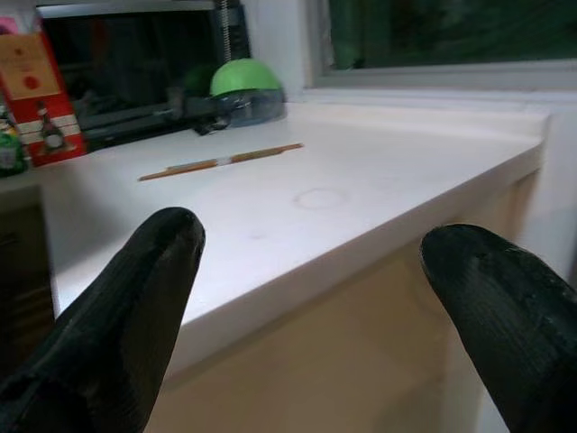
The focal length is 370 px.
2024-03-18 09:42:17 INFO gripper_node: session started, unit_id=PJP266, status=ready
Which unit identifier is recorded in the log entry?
PJP266
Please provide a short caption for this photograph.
Robot gripper facing a white counter
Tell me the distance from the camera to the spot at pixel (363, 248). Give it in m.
0.296 metres
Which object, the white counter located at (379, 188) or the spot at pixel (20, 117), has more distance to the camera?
the spot at pixel (20, 117)
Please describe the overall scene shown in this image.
Two dark gripper fingers extend into view in front of a white counter, on which a thin brown stick-like item lies. Towards the back are a green dome-shaped object on a clear container and a red box, with dark window-like panes behind. The view is tilted and slightly blurred.
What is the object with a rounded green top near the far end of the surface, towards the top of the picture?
A green dome atop a clear container
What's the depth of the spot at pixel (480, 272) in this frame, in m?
0.075 metres
